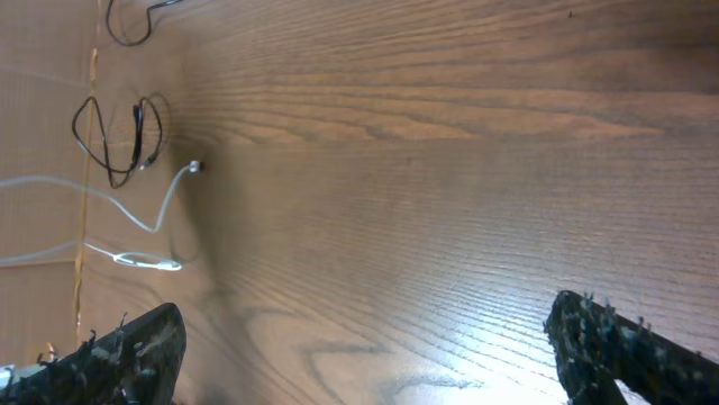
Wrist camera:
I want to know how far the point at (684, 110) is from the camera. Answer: 199 millimetres
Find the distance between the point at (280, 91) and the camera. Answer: 407 millimetres
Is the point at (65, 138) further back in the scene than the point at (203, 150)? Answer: yep
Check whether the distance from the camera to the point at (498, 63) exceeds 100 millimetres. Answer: yep
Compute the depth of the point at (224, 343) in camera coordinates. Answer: 458 millimetres
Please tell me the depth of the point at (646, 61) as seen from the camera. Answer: 210 millimetres
